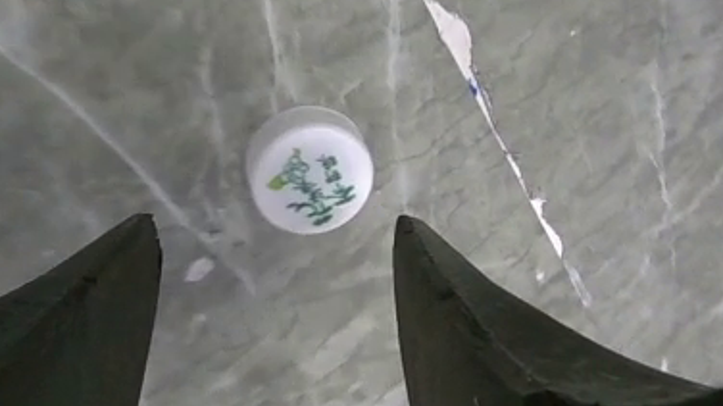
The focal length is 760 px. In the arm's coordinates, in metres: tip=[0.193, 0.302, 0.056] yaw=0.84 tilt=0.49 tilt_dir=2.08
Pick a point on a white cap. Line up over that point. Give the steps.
White cap: at (308, 158)
Where the gripper would land: (254, 163)
Offset right in the image ≈ 0.013 m
Offset up in the image ≈ 0.001 m
Image right, in the arm's axes = (cos(yaw), sin(yaw)) = (cos(0.84), sin(0.84)) = (0.667, 0.745)
Image up, in the arm's axes = (-sin(yaw), cos(yaw)) = (-0.745, 0.667)
Move = offset right · image right + offset up · image up = 0.013 · (0.667, 0.745) + 0.001 · (-0.745, 0.667) = (0.008, 0.010) m
Target = tip + move = (0.193, 0.302) + (0.008, 0.010) = (0.201, 0.312) m
Length of the move = √(0.008² + 0.010²) = 0.013 m
Lined up to begin with (within 0.02 m)? 0.013 < 0.02, so yes
